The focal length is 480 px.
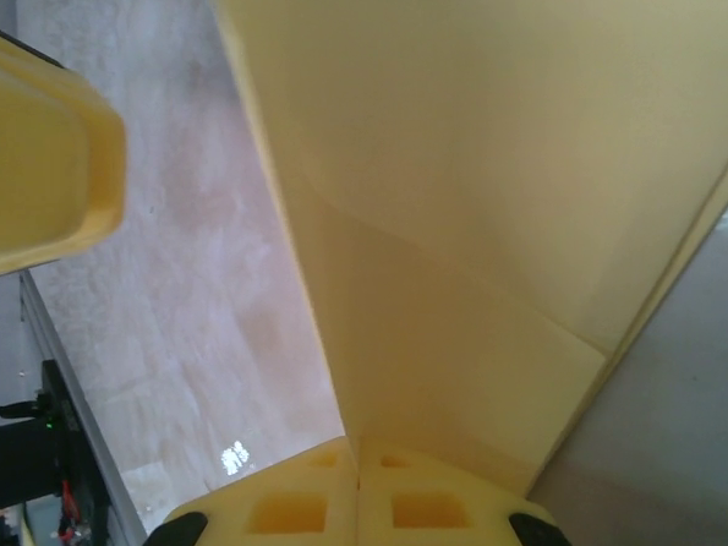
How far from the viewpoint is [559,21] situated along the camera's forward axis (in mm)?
75

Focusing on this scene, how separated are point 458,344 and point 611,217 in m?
0.037

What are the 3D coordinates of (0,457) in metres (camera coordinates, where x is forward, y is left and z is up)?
(0.339, 0.262, -0.133)

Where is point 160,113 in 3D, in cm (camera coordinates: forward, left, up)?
(20.1, 8.5, 6.7)

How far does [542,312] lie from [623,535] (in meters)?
0.036

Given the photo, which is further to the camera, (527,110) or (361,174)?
(361,174)

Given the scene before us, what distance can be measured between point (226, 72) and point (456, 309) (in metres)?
0.113

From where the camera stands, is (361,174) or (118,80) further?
(118,80)

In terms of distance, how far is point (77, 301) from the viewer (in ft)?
1.108

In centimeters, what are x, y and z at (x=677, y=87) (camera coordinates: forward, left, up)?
(6.5, -4.2, 2.5)

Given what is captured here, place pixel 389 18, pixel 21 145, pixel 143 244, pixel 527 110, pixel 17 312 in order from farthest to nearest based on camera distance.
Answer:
1. pixel 17 312
2. pixel 143 244
3. pixel 389 18
4. pixel 527 110
5. pixel 21 145

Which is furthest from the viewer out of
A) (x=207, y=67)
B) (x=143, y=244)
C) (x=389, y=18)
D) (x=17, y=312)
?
(x=17, y=312)

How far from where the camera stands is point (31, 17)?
1.326 feet

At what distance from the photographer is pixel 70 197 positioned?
6.3cm

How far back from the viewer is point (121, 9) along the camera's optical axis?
0.756 ft

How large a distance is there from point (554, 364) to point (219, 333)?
12.3 centimetres

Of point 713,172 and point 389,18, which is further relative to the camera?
point 389,18

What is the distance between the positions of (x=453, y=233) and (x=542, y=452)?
4.3cm

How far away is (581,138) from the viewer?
0.245ft

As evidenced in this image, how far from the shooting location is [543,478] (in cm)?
8.3

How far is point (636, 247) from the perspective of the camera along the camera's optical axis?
7.0 cm

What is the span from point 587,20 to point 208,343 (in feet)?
0.506

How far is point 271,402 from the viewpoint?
0.485 feet
